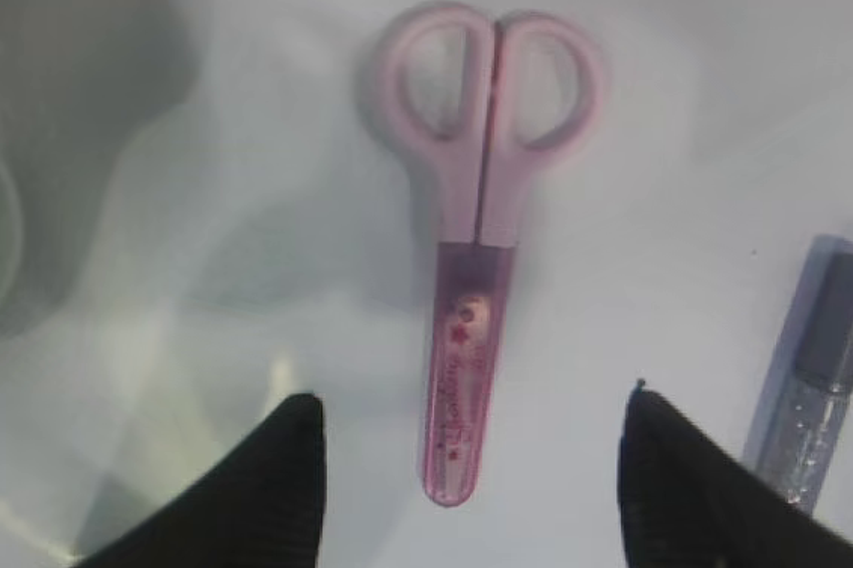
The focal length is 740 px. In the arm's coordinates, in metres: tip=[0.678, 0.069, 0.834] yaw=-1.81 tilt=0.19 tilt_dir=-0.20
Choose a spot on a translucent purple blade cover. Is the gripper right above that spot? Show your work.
Translucent purple blade cover: at (473, 320)
Spot straight below the gripper: (470, 330)
Offset right in the picture ≈ 0.000 m
Offset up in the picture ≈ 0.003 m
Picture right, in the arm's axes = (cos(yaw), sin(yaw)) = (cos(-1.81), sin(-1.81)) = (-0.237, -0.972)
Picture up, in the arm's axes = (-sin(yaw), cos(yaw)) = (0.972, -0.237)
Move = offset right × picture right + offset up × picture up = 0.000 × (-0.237, -0.972) + 0.003 × (0.972, -0.237) = (0.003, -0.001) m
New position = tip + move = (0.678, 0.069) + (0.003, -0.001) = (0.681, 0.068) m
Length of the move = √(0.003² + (-0.001)²) = 0.003 m
Lined up (within 0.02 m)? 0.003 < 0.02, so yes
